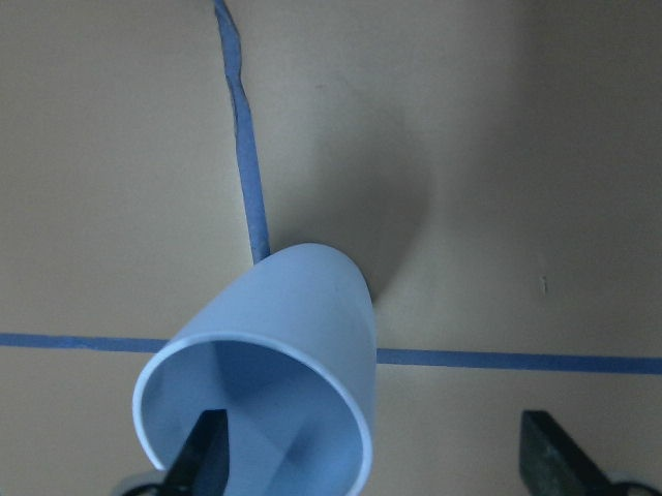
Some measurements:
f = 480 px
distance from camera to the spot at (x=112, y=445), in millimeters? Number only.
326

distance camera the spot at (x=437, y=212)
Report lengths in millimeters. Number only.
226

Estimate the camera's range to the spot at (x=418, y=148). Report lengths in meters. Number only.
0.215

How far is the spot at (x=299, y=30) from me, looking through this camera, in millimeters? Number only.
204

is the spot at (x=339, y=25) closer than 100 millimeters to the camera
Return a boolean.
False

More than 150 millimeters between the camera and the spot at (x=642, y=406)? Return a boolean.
True

